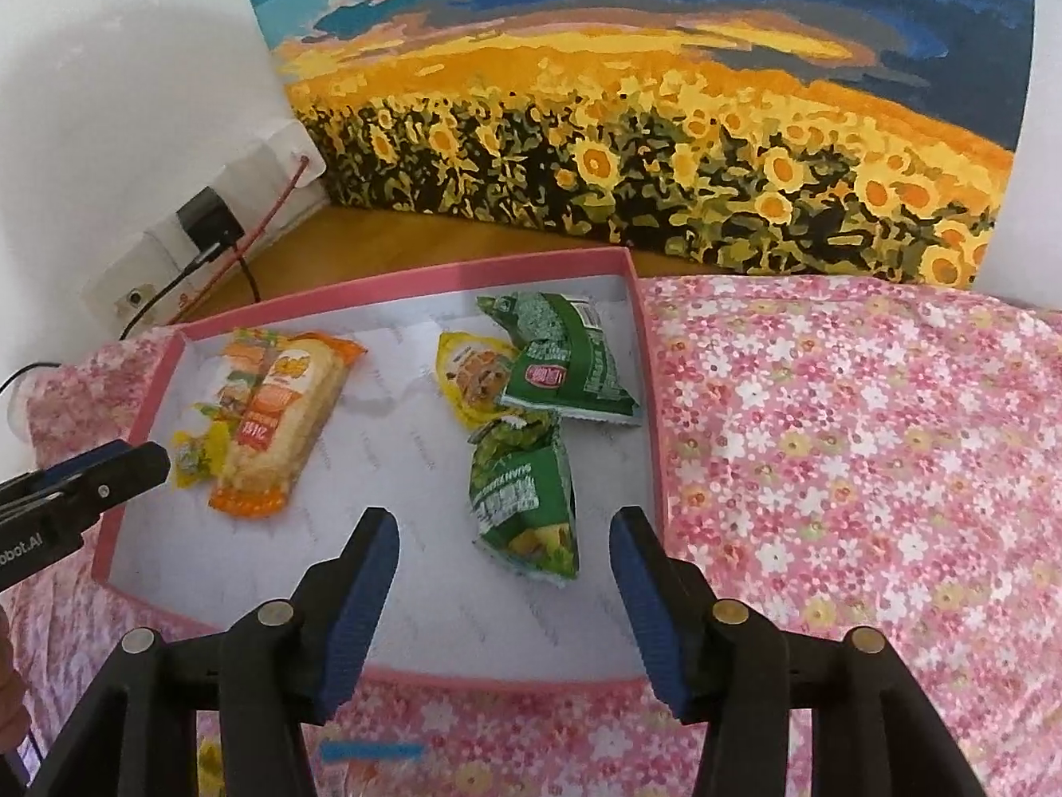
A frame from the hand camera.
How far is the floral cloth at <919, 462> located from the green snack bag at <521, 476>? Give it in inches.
6.6 inches

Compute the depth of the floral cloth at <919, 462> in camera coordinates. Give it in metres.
0.148 metres

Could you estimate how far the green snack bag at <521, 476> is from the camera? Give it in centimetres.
14.9 centimetres

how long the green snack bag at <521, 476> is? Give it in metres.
0.053 metres

